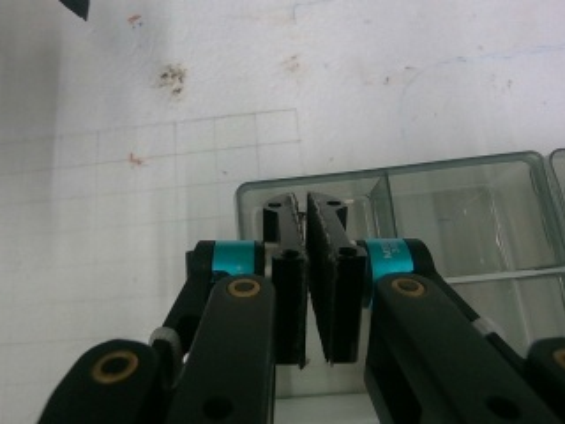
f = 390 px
| straight-line distance the box at <454, 212> to point <232, 223> | 11.5 cm |
| farther one between point <532, 281> and point <76, 112> | point <76, 112> |
| the box at <454, 212> distance from lens | 20.0 cm |
| straight-line distance point <389, 52> to point <474, 129> | 6.4 cm |
